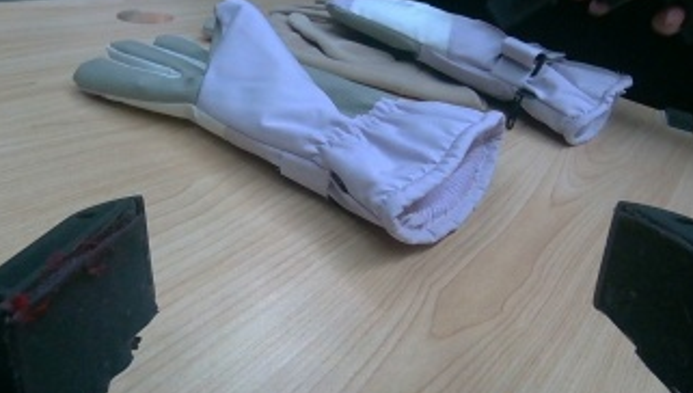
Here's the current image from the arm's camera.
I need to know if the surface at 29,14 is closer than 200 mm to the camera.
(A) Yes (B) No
B
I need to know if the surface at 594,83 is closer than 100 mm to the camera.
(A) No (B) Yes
A
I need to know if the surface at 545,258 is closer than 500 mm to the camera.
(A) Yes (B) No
A
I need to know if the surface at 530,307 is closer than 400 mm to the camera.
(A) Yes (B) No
A
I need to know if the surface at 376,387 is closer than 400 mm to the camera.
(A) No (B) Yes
B
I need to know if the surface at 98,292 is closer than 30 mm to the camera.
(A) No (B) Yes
A
